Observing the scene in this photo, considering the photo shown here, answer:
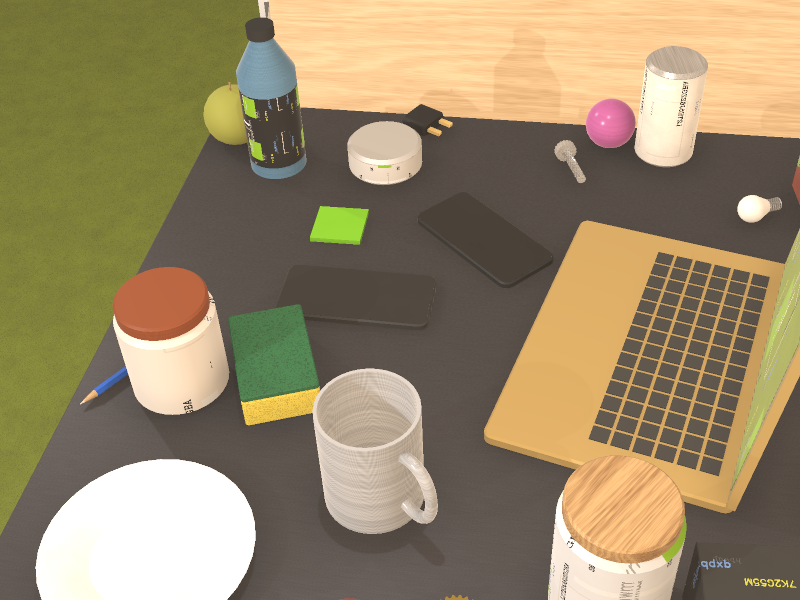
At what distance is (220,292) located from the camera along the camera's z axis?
1103 millimetres

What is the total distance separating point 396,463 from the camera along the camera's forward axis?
0.827 m

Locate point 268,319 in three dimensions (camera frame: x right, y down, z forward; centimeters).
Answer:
(-12.4, 1.8, 101.5)

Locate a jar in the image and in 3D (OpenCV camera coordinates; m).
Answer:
(170, 340), at (-0.196, 0.035, 0.919)

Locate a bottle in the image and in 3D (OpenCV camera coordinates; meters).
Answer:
[270,104], at (-0.141, -0.213, 1.172)

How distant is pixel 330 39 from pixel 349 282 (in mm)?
601

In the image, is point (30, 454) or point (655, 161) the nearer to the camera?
point (655, 161)

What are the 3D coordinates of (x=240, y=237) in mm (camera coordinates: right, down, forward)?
(-173, -68, 1166)

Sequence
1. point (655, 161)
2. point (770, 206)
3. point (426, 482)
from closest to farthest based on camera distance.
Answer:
point (426, 482)
point (770, 206)
point (655, 161)

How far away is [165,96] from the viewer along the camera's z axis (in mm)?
3110

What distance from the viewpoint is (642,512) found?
2.389ft

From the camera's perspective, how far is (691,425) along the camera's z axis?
0.934 metres

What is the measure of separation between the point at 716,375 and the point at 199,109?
91.61 inches

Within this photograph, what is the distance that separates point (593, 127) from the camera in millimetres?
1231

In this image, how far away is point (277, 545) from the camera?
876mm

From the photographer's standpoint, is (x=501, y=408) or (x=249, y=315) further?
(x=249, y=315)

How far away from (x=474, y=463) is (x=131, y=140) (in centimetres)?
225.2

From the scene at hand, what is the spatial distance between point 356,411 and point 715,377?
1.086ft

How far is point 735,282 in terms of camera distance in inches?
41.88
